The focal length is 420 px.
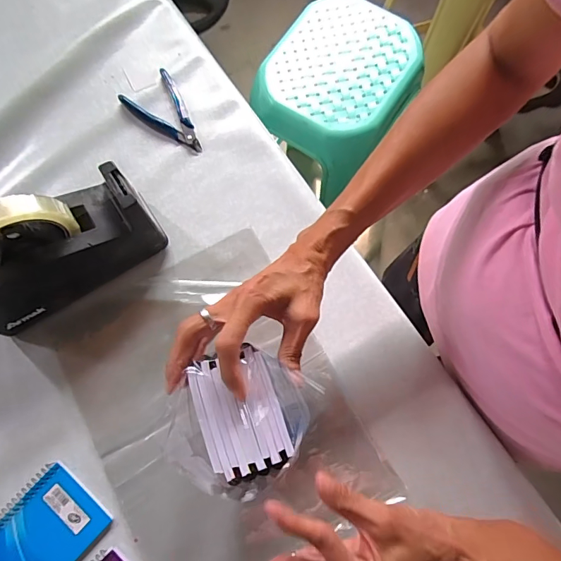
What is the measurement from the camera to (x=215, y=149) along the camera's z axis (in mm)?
524

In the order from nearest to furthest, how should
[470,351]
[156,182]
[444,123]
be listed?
[444,123], [470,351], [156,182]

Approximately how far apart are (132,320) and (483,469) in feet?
1.294

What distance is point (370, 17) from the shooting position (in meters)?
0.913

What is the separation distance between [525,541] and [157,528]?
1.052ft

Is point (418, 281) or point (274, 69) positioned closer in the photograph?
point (418, 281)

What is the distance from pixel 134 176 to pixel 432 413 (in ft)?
1.421

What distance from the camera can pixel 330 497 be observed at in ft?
0.886

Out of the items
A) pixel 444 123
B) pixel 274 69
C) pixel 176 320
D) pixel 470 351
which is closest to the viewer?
pixel 444 123

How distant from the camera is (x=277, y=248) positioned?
482 mm

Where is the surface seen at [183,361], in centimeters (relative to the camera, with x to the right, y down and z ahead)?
(-7.3, 6.1, 30.7)

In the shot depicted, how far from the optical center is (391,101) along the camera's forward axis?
0.853 meters

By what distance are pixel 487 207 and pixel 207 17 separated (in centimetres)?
175.1

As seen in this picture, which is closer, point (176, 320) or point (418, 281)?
point (176, 320)

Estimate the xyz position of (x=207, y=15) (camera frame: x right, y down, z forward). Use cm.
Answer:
(-29.1, -104.5, 174.4)

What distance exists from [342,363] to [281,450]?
169mm

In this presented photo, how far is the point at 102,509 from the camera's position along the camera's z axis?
1.283 ft

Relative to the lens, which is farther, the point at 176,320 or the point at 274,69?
the point at 274,69

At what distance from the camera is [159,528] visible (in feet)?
1.287

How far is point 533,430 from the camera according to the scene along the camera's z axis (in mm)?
356

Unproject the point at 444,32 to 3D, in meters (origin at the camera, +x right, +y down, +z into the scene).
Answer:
(0.402, -0.603, 1.091)

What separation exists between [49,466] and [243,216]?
0.336 m

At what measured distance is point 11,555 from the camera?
0.376 m
